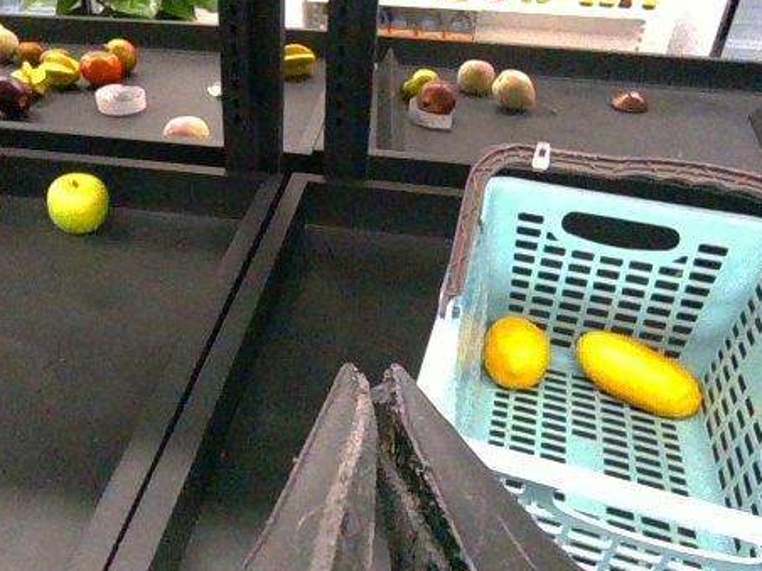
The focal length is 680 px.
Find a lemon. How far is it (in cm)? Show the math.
Pixel: (516, 344)
Edge pixels: (517, 317), (517, 388)
Apparent size = 388 - 317 = 71 px
Real size ~ 7.1 cm
Depth = focal length * real size / apparent size = 680 * 7.1 / 71 = 68.0 cm
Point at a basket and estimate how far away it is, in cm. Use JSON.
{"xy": [759, 501], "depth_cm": 51.2}
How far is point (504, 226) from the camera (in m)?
0.681
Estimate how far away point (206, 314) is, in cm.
69.3
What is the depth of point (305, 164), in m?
1.022
